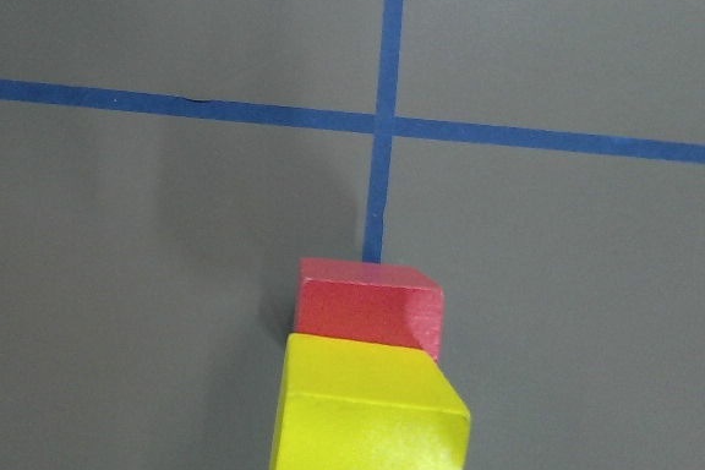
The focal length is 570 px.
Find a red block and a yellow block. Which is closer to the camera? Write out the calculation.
Red block: pixel (369, 302), depth ≈ 21.4 cm
Yellow block: pixel (369, 413), depth ≈ 17.0 cm
Compare the depths: 17.0 < 21.4
Closer to the camera: yellow block
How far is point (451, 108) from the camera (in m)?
0.29
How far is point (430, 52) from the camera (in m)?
0.29
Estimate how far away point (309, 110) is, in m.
0.29
